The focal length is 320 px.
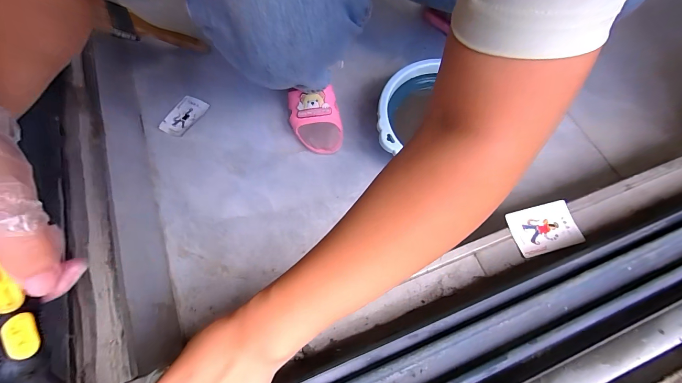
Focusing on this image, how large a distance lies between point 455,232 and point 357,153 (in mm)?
401

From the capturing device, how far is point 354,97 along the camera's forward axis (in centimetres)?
62.9

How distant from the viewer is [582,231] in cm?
39.6

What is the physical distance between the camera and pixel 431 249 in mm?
194

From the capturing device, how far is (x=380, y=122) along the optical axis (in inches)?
19.53

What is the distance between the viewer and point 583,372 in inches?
13.57

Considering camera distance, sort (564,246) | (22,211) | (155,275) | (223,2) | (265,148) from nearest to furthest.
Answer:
1. (22,211)
2. (223,2)
3. (564,246)
4. (155,275)
5. (265,148)

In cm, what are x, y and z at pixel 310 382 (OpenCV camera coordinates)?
(-2.8, 17.3, 28.5)

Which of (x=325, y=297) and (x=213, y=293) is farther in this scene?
(x=213, y=293)

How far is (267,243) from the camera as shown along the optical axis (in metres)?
0.504

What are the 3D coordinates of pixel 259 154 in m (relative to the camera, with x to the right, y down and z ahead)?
(-0.147, -0.066, 0.568)

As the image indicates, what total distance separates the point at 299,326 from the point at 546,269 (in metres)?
0.292

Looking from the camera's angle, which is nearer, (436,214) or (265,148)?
(436,214)

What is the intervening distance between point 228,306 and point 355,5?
1.378 ft

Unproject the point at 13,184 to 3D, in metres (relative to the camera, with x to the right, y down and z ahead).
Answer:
(-0.154, -0.003, 0.149)

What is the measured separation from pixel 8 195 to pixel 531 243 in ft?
1.510

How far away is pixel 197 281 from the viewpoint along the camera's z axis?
47.6 centimetres

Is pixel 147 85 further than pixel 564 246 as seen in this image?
Yes

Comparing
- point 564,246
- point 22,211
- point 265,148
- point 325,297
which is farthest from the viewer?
point 265,148

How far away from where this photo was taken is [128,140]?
517mm

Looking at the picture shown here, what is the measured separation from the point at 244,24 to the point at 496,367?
357 mm

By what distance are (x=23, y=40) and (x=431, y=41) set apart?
0.659 meters

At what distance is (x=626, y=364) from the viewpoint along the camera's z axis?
0.341 m
